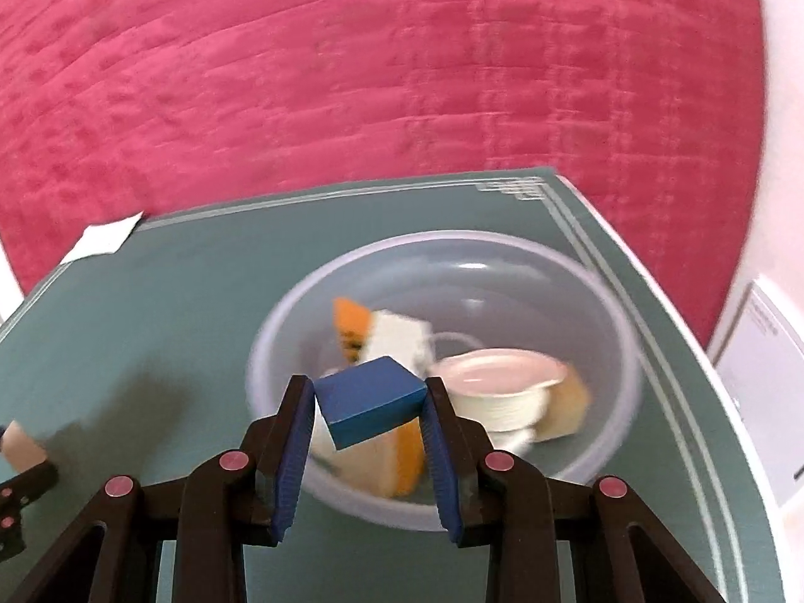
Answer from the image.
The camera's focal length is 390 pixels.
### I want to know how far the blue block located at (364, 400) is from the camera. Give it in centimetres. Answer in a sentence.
The camera is 10.7 centimetres from the blue block located at (364, 400).

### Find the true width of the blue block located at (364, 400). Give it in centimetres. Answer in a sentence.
It measures about 3.0 centimetres.

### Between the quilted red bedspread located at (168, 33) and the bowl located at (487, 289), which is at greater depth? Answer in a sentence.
The quilted red bedspread is the more distant one.

